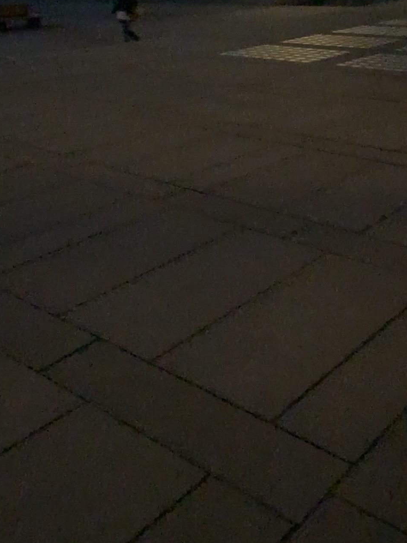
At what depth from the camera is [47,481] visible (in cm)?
271

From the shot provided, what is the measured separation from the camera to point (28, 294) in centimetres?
413

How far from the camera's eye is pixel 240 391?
10.5 feet

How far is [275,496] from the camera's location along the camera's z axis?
2.60m

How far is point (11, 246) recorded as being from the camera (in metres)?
4.77

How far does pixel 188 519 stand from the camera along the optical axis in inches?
99.1

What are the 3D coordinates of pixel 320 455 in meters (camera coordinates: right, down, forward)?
(0.47, 0.73, 2.81)

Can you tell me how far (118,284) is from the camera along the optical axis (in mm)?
4214

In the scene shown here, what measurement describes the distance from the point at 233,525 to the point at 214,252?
235 centimetres

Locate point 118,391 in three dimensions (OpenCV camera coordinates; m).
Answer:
(-0.40, 0.55, 3.23)

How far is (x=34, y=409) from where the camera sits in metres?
3.11

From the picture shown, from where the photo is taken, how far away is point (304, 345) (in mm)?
3548

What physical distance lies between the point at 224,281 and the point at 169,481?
5.63 ft

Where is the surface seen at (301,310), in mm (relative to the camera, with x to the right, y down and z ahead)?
(549, 217, 3880)
